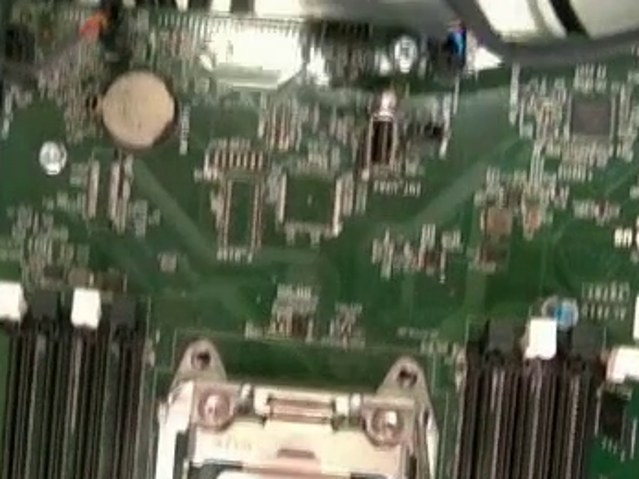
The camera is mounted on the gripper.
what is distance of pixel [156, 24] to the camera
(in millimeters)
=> 202 mm
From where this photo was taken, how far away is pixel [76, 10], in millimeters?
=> 200 mm
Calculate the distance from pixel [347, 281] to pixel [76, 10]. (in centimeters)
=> 10.7 cm
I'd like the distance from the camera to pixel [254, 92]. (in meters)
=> 0.202 m
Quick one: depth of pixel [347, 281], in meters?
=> 0.201 m
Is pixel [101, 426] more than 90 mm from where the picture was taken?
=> yes
